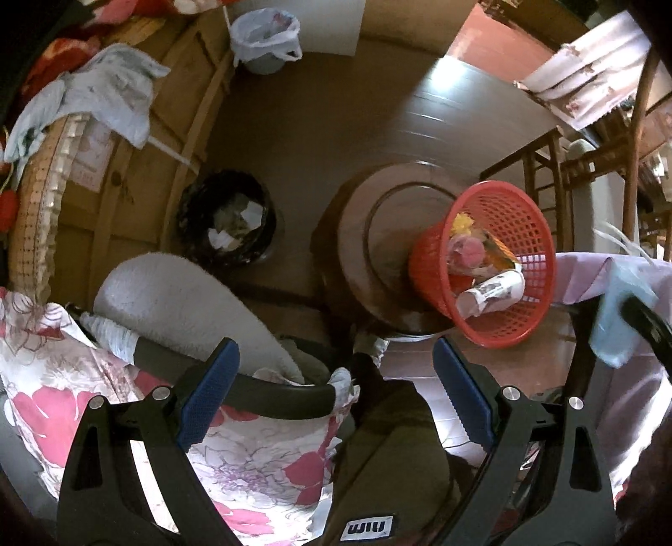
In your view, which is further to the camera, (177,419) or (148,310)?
(148,310)

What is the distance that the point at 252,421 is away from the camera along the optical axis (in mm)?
213

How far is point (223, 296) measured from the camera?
0.864ft

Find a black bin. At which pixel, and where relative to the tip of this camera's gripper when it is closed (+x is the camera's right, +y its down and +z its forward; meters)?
[227,219], offset (-0.319, -0.182, 0.566)

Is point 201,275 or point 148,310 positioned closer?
point 148,310

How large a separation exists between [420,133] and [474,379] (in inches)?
40.24

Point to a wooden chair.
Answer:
[558, 167]

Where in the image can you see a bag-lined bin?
(266,38)

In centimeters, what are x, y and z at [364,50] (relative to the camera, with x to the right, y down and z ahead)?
(12.8, -102.0, 87.7)

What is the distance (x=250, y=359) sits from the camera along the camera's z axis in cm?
24.8

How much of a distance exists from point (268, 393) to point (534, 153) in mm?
880

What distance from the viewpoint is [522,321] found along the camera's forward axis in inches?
11.13

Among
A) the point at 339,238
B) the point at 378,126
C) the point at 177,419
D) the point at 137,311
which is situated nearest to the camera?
the point at 177,419

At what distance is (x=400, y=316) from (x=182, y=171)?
0.70 metres

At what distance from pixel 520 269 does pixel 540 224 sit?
73 mm

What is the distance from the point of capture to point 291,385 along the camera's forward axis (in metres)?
0.21

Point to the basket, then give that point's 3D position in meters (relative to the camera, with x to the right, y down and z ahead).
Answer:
(516, 219), at (0.261, -0.073, 0.304)

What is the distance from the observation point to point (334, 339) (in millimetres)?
804

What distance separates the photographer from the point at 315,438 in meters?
0.24

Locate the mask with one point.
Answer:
[618,318]

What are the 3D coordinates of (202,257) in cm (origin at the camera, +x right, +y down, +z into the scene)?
(-33.1, -3.0, 57.9)

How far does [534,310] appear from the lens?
0.28 metres
